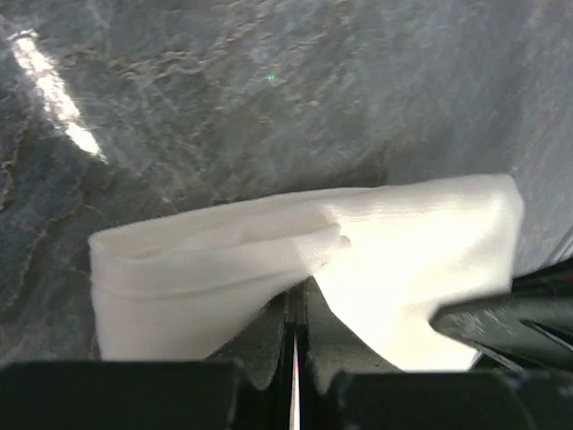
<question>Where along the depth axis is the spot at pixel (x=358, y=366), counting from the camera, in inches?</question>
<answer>3.0 inches</answer>
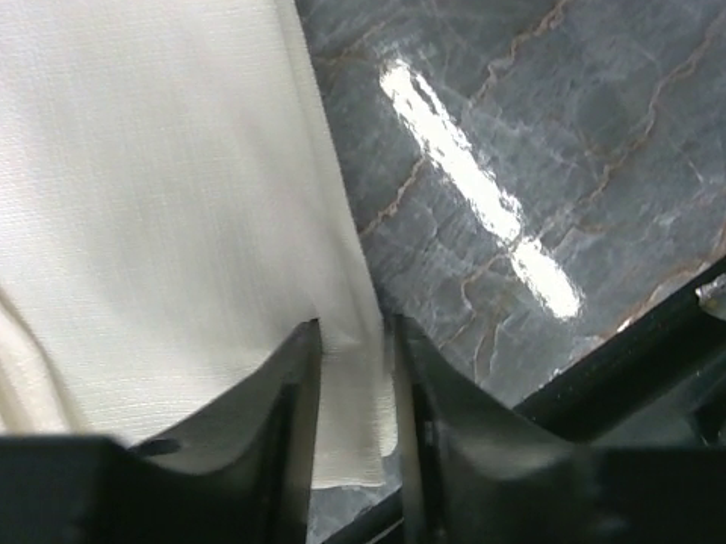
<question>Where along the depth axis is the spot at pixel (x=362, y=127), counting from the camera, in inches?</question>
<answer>5.6 inches</answer>
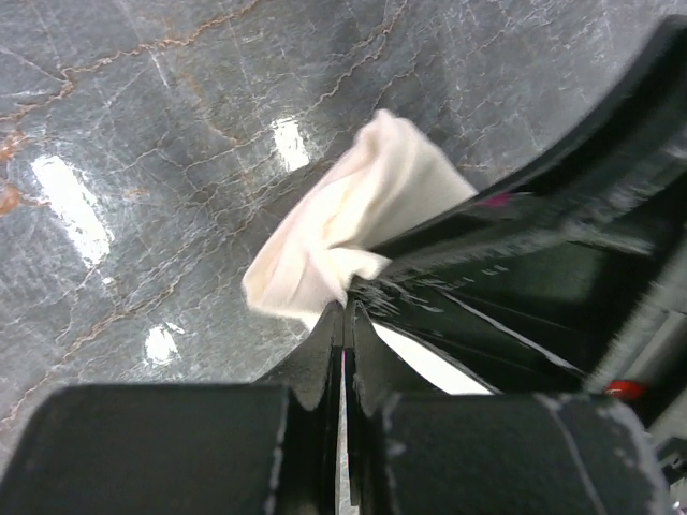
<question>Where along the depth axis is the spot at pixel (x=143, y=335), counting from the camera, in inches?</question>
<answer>6.1 inches</answer>
